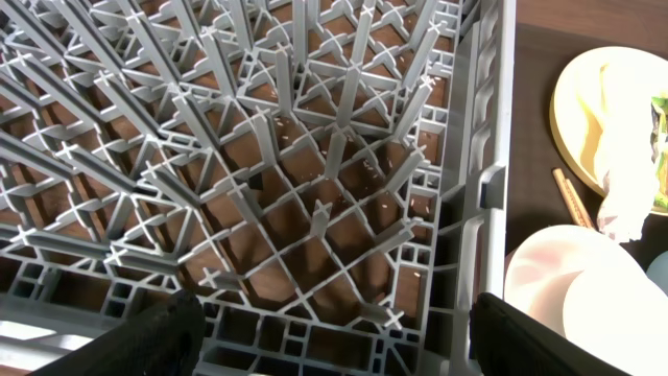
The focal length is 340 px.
If this photo were printed and then turned round through a full circle, which side would the grey dish rack at pixel (117, 36) be on, left or right?
Answer:
left
Is the pixel column number of the grey dish rack at pixel (117, 36) lower than that of the image's centre column?
Answer:
yes
